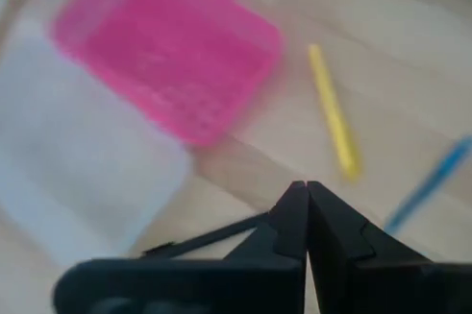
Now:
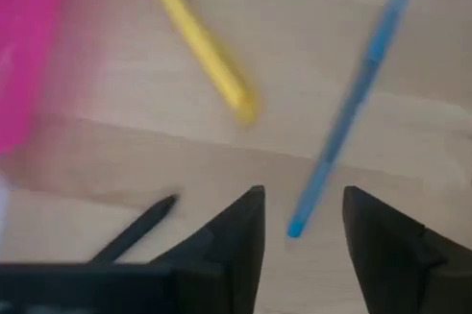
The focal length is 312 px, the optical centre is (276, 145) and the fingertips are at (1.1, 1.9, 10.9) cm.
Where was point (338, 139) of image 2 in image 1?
[403, 213]
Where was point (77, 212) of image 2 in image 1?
[217, 197]
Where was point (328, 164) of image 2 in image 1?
[392, 227]
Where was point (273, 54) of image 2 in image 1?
[378, 145]
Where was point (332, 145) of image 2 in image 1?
[398, 215]
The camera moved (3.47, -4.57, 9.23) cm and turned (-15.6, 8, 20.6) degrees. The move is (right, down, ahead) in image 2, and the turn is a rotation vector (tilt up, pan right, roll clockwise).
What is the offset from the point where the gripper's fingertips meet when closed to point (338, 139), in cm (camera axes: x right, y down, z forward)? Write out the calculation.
In image 1: (403, 213)
Lens distortion: small
Corrected for the turn = (403, 213) rotated by (15.6, -8, -20.6) degrees = (355, 89)
Parallax in y = 89 - 139 = -50 px
Pixels from centre = 89 - 145 = -56 px
Depth = (focal length * move down - pixels from centre * move ahead) / parallax = (312 * (-4.57) - (-56) * 9.23) / (-50) = (-1425.84 - (-516.88)) / (-50) = -908.96 / (-50) = 18.2 cm
Right of the camera = (x - centre x) * depth / focal length = (338 - 276) * 18.2 / 312 = 3.6 cm
Down from the camera = (y - centre y) * depth / focal length = (139 - 145) * 18.2 / 312 = -0.3 cm
From the fingertips = (right, down, depth) - fingertips = (3.6, -0.3, 18.2) - (1.1, 1.9, 10.9) = (2.5, -2.2, 7.3) cm
Between the fingers? no
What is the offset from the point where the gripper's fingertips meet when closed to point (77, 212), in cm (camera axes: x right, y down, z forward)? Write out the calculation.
In image 1: (217, 197)
Lens distortion: small
Corrected for the turn = (217, 197) rotated by (15.6, -8, -20.6) degrees = (180, 139)
Parallax in x = 180 - 77 = 103 px
Pixels from centre = 180 - 276 = -96 px
Depth = (focal length * move right - pixels from centre * move ahead) / parallax = (312 * 3.47 - (-96) * 9.23) / 103 = (1082.64 - (-886.08)) / 103 = 1968.72 / 103 = 19.1 cm
Right of the camera: about -12.3 cm
Down from the camera: about 4.2 cm
From the fingertips = (right, down, depth) - fingertips = (-12.3, 4.2, 19.1) - (1.1, 1.9, 10.9) = (-13.4, 2.3, 8.2) cm
Between the fingers? no
